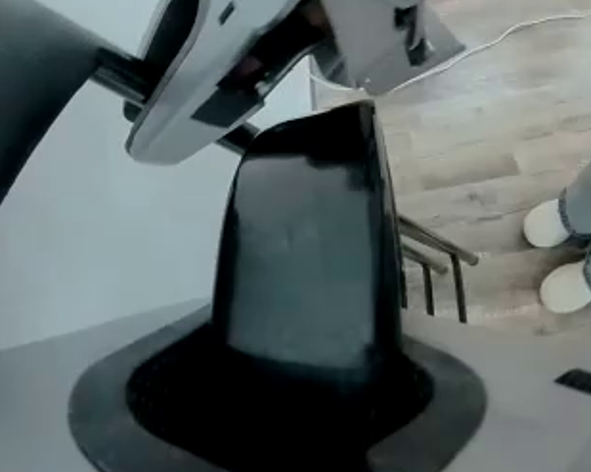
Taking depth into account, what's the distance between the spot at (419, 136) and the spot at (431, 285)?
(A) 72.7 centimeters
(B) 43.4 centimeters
(B)
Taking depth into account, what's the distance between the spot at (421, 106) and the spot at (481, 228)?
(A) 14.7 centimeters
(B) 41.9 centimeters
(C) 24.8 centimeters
(B)
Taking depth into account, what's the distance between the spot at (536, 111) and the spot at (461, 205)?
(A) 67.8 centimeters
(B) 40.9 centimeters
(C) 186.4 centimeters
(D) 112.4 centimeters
(B)
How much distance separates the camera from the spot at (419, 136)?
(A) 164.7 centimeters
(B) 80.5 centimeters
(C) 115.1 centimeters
(B)
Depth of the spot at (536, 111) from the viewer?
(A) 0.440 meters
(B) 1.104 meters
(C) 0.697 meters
(C)
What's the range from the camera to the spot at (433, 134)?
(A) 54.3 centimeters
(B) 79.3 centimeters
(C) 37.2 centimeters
(B)
